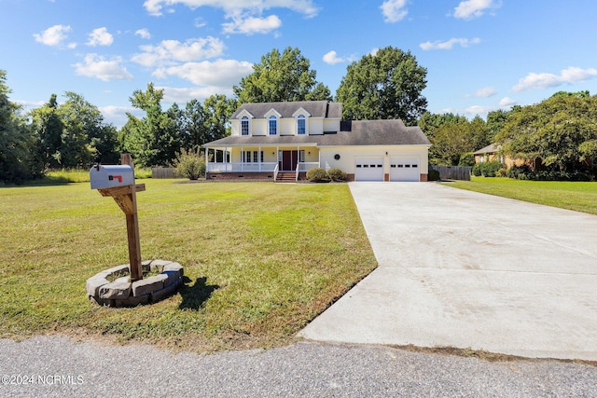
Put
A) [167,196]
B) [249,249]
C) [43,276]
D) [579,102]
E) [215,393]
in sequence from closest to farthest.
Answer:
[215,393] < [43,276] < [249,249] < [167,196] < [579,102]

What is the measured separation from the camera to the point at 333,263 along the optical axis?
4.55 m

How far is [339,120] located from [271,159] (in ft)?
23.9

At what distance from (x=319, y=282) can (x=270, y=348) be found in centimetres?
139

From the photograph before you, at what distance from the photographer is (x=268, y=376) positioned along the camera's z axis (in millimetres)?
2148

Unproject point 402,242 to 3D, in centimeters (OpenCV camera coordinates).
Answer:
(192, 81, 578)

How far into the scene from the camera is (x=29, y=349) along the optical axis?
8.21 feet

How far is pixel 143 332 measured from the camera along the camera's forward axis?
2.74 metres

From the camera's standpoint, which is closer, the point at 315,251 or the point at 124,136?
the point at 315,251

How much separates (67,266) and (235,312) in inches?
121

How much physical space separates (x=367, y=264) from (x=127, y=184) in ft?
10.6

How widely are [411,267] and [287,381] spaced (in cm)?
293

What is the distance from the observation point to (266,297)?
3.36 metres

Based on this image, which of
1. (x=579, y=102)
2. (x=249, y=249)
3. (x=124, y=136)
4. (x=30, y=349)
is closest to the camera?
(x=30, y=349)

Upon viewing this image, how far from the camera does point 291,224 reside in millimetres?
7449

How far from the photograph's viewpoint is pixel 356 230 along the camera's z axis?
6.77 m

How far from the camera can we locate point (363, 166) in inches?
1036

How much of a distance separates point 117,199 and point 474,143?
1983 inches

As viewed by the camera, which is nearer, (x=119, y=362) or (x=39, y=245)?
(x=119, y=362)

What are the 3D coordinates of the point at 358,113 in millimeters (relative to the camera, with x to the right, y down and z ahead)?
(8141, -11612, 42312)

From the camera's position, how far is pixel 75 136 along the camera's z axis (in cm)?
3600

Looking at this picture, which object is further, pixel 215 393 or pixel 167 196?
pixel 167 196

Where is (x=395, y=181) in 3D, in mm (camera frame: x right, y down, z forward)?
(7993, -1453, 25641)
